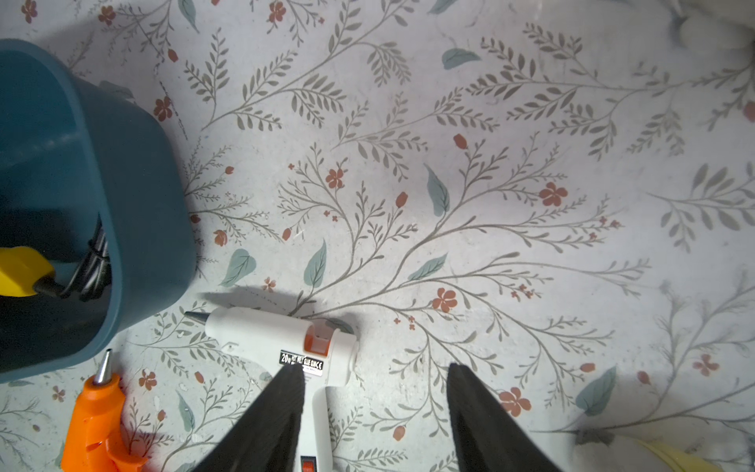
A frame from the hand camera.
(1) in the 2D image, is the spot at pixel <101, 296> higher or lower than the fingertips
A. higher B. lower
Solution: A
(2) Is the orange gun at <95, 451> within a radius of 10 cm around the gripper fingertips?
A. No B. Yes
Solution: A
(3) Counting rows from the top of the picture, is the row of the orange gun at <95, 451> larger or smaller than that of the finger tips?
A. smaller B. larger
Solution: B
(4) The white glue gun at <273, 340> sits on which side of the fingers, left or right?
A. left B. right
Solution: A
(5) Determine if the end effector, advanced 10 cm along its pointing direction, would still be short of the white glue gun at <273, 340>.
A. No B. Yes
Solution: A
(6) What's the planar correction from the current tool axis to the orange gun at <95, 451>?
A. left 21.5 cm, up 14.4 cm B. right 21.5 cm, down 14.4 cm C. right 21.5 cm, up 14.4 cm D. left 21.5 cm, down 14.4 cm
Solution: D
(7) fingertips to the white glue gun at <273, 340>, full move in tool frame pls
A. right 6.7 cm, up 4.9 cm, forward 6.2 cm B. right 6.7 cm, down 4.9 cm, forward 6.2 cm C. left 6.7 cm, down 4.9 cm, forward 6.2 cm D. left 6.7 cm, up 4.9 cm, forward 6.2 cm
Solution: C
